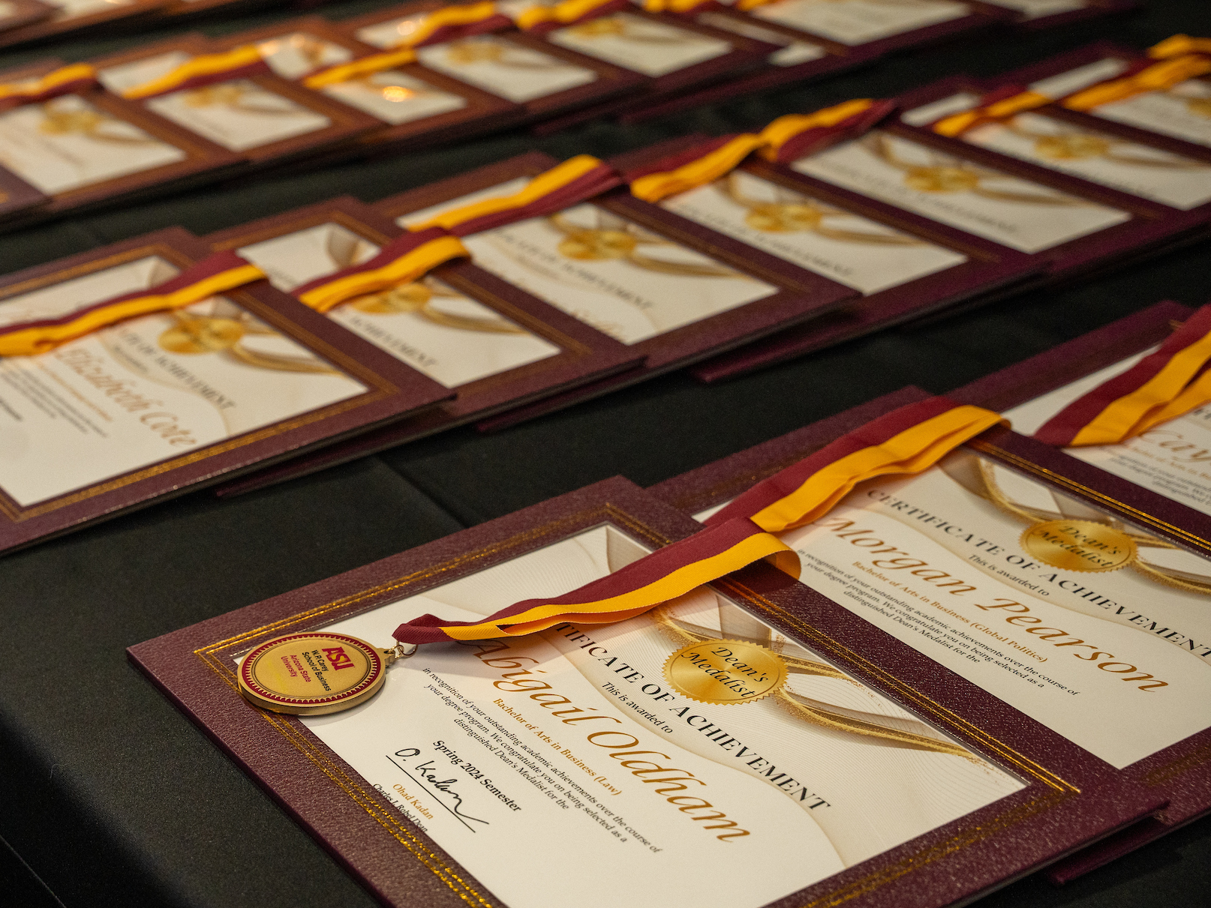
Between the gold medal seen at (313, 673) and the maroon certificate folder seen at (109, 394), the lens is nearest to the gold medal.
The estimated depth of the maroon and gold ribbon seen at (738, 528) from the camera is 39.4 in.
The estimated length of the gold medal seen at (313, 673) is 2.7 in.
